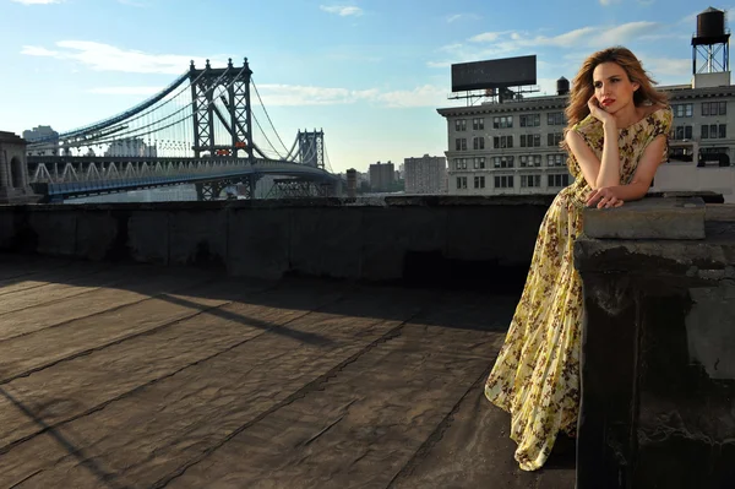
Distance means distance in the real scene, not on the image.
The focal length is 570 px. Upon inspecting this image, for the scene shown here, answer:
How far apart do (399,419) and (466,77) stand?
267 feet

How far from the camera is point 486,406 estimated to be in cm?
268

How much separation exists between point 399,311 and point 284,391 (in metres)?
1.79

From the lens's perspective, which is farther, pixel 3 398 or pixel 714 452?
pixel 3 398

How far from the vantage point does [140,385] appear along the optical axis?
3025mm

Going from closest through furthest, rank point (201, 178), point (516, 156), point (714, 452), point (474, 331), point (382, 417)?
point (714, 452) → point (382, 417) → point (474, 331) → point (201, 178) → point (516, 156)

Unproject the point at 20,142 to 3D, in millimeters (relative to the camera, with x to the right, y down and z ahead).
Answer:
(-13960, -4087, 22969)

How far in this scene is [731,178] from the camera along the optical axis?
1099 inches

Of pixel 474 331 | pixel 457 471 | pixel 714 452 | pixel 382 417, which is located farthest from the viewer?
pixel 474 331

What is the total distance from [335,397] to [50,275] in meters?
5.31

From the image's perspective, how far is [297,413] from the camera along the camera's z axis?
8.70ft

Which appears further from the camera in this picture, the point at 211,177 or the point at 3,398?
the point at 211,177

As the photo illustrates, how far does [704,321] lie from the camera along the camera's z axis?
5.10 feet

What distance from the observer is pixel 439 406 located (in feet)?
8.85

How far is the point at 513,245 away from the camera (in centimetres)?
507

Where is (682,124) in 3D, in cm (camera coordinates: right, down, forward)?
(3605, -1372, 6531)

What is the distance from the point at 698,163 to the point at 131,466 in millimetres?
35600

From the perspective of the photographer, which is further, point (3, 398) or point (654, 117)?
point (3, 398)

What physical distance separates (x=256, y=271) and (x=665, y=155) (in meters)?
4.59

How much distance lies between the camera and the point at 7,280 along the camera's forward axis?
646 centimetres

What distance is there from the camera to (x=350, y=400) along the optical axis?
2.79m

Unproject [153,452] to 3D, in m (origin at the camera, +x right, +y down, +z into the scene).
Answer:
(-0.86, 0.84, 2.30)

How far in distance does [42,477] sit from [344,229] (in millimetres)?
3912
